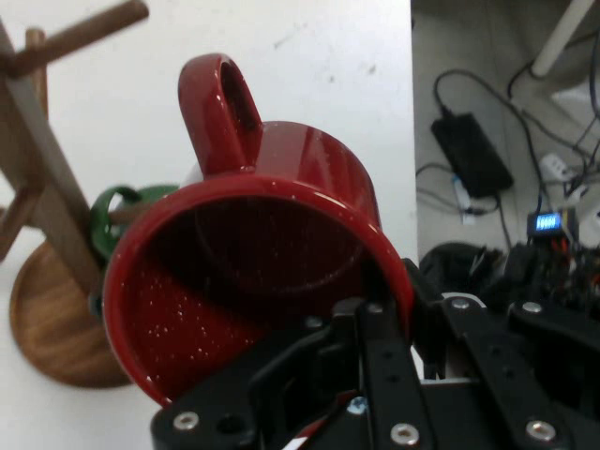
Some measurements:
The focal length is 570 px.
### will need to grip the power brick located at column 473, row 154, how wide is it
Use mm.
approx. 96 millimeters

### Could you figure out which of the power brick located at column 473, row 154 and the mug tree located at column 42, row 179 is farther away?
the power brick

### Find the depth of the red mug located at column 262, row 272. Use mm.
approx. 233 millimeters

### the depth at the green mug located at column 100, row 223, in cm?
approx. 32.0 centimeters

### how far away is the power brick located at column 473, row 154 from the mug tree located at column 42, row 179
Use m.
approx. 1.016 meters

